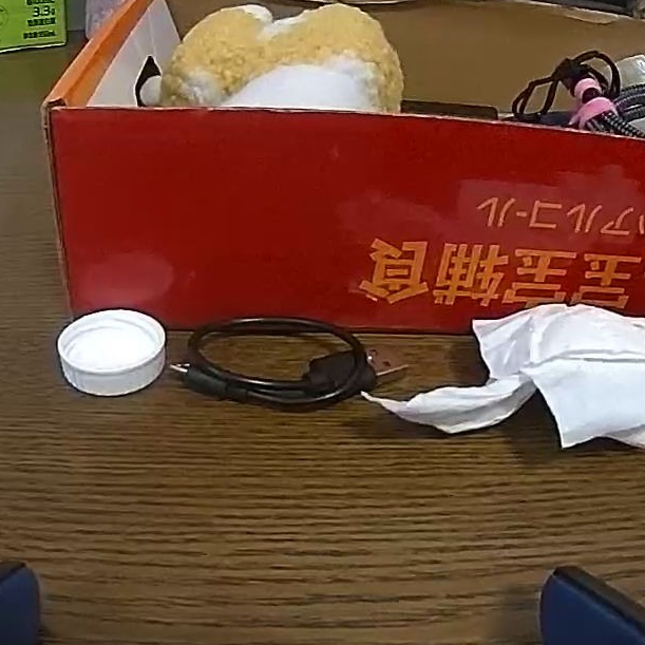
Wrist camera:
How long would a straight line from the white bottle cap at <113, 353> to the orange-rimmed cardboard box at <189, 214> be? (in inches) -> Roughly 1.7 in
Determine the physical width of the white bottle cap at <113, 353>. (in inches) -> Roughly 1.2 in
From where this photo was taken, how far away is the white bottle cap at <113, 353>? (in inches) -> Roughly 8.4 in
